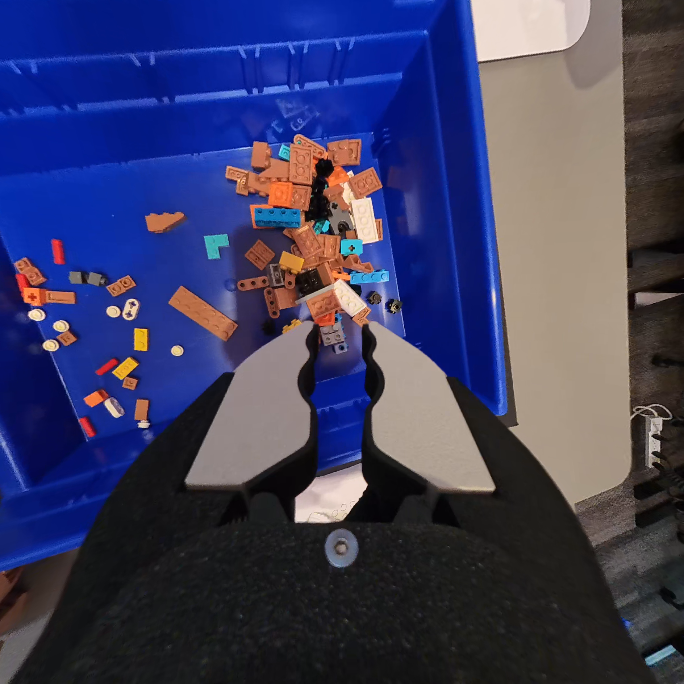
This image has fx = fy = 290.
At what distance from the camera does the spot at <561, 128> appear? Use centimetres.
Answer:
~25.7 centimeters.
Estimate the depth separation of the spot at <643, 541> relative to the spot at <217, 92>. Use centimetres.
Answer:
~145.0 centimeters.
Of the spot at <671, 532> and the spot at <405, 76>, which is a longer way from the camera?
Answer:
The spot at <671, 532>.
